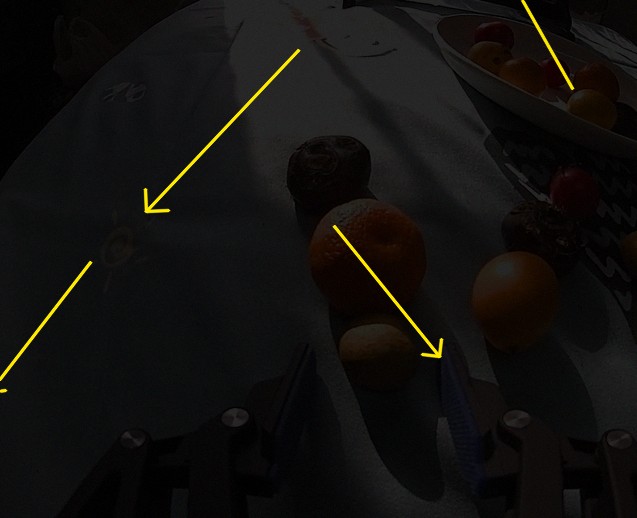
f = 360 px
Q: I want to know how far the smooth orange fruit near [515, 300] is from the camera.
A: ~10.9 centimetres
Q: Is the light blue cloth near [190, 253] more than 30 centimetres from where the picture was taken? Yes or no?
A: No
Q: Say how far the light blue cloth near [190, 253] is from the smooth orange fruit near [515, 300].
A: ~13.9 centimetres
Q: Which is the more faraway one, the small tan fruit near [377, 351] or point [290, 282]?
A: Point [290, 282]
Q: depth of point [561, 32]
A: ~37.5 centimetres
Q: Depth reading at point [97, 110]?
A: ~23.9 centimetres
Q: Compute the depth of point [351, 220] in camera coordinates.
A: ~12.3 centimetres
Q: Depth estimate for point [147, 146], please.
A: ~20.9 centimetres
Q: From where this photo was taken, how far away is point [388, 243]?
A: ~12.1 centimetres
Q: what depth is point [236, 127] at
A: ~21.4 centimetres
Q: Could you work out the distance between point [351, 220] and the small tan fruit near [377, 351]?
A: ~4.6 centimetres
